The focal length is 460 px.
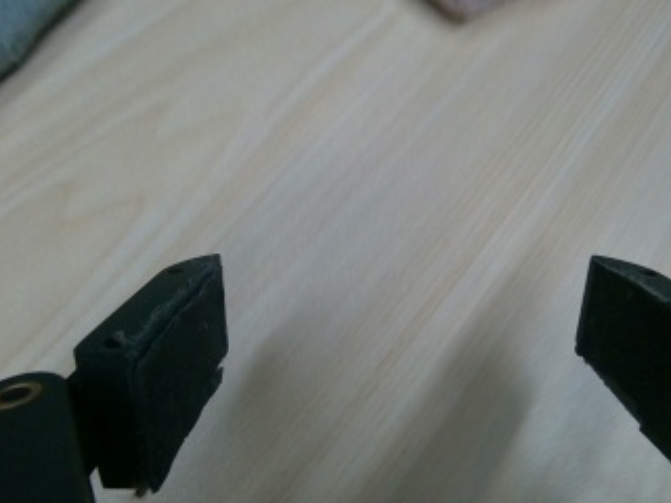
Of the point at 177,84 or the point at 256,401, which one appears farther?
the point at 177,84

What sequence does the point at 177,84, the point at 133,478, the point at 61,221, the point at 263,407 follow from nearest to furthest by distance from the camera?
the point at 133,478 < the point at 263,407 < the point at 61,221 < the point at 177,84

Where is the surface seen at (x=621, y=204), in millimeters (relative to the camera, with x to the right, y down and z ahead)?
(88, -15, 134)

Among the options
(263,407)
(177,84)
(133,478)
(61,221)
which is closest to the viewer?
(133,478)

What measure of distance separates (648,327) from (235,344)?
9.2 centimetres

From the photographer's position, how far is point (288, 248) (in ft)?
0.431

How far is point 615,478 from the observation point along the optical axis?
0.341ft

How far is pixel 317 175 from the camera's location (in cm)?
14.1

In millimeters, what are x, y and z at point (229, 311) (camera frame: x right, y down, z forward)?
(-28, 16, 124)

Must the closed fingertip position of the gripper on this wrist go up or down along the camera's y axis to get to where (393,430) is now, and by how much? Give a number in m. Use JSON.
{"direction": "down", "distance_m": 0.036}

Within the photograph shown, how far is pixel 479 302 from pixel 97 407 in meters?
0.093

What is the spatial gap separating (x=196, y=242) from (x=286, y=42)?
0.082 meters

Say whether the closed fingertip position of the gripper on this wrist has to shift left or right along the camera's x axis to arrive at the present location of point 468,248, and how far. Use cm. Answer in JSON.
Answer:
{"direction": "right", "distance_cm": 2.2}

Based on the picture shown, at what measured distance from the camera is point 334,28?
0.168m

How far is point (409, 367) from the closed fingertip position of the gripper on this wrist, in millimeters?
23

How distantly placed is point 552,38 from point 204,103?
0.128m

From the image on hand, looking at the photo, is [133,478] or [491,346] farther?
[491,346]

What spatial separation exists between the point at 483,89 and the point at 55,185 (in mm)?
141

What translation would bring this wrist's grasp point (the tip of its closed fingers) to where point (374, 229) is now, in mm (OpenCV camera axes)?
(-5, -14, 20)

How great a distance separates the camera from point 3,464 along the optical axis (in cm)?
5.1

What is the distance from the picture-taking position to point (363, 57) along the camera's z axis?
0.161 m

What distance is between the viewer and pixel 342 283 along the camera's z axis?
0.126 metres

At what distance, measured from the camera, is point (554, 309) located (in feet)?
0.398

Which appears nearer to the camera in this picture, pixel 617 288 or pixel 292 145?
pixel 617 288

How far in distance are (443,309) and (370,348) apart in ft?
0.075

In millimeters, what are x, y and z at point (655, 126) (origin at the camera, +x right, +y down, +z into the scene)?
(108, -42, 146)

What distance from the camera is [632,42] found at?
0.162m
